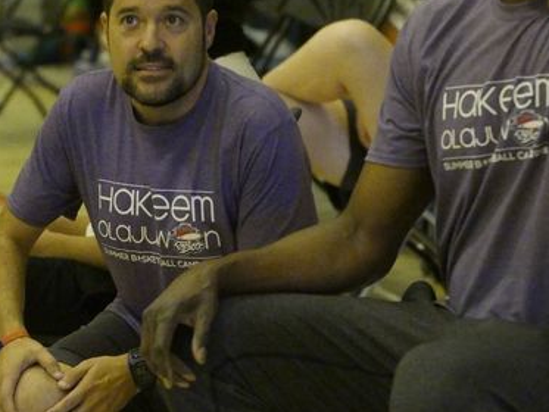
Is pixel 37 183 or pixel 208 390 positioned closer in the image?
pixel 208 390

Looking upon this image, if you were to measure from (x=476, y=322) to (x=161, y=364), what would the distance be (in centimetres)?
47

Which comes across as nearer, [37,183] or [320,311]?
[320,311]

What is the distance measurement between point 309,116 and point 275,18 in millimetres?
2292

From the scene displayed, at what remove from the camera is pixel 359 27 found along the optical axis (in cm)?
711

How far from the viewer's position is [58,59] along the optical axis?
1441cm

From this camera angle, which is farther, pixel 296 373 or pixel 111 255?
pixel 111 255

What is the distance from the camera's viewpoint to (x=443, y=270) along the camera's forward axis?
4.04m

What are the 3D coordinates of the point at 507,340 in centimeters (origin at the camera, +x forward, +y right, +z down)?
(357, 31, 18)

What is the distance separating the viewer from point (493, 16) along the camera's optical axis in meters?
3.93

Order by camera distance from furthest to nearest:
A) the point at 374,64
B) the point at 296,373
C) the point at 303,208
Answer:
the point at 374,64 > the point at 303,208 > the point at 296,373

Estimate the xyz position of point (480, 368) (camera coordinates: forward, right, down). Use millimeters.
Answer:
(3483, 267, 210)

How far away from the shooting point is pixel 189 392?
152 inches

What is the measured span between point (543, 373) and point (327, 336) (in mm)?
350

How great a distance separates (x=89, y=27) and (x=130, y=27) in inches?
361

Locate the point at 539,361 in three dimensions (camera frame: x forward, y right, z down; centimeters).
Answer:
(355, 35, 20)

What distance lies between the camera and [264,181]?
441 cm

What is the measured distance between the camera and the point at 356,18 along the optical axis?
8224 millimetres

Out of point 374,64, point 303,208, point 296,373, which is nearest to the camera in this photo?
point 296,373

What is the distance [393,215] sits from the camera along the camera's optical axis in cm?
409

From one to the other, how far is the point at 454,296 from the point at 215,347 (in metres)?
0.37

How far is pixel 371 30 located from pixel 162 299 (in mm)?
3334

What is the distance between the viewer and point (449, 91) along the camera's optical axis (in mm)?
3905
